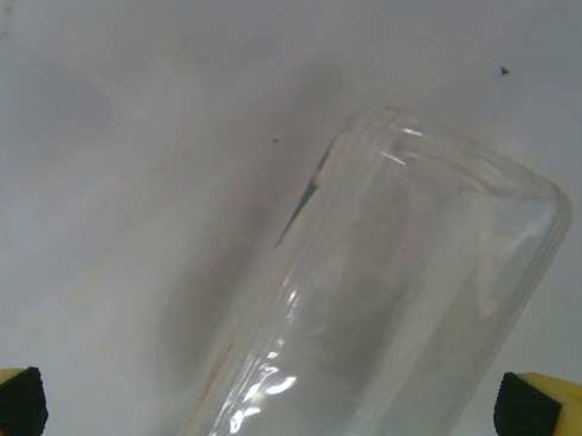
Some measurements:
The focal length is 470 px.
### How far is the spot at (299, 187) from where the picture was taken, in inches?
around 6.8 inches

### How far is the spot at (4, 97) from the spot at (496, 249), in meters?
around 0.192 meters

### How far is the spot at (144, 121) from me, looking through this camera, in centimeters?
around 17.1 centimeters

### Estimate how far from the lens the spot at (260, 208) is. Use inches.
around 6.7 inches

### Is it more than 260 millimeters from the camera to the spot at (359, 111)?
no

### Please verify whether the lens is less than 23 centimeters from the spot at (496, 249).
yes

